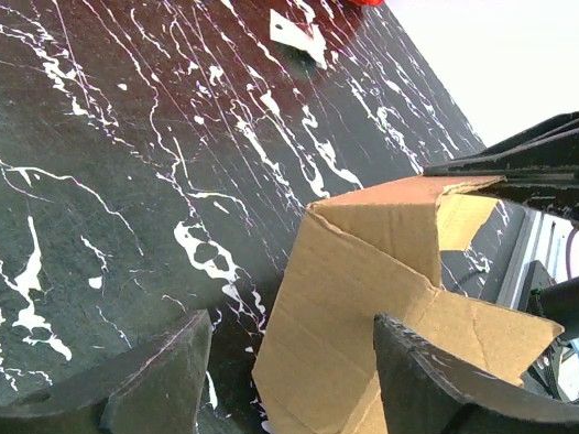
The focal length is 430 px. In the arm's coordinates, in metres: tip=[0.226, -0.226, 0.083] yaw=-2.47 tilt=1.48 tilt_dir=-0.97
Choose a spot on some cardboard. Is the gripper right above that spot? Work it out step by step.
Cardboard: pixel (364, 258)
Spot straight below the gripper: (190, 381)
Gap right in the image ≈ 0.013 m
Gap up in the image ≈ 0.019 m
Image right, in the arm's axes = (cos(yaw), sin(yaw)) = (cos(-2.47), sin(-2.47)) = (-0.783, -0.622)
Image up, in the arm's axes = (-sin(yaw), cos(yaw)) = (0.622, -0.783)
Move = gap right × image right + gap up × image up = 0.013 × (-0.783, -0.622) + 0.019 × (0.622, -0.783) = (0.002, -0.023) m
Target = tip + move = (0.226, -0.226) + (0.002, -0.023) = (0.228, -0.249) m
Distance to move = √(0.002² + (-0.023)²) = 0.023 m
Lined up (within 0.02 m)? 0.023 ≥ 0.02, so no
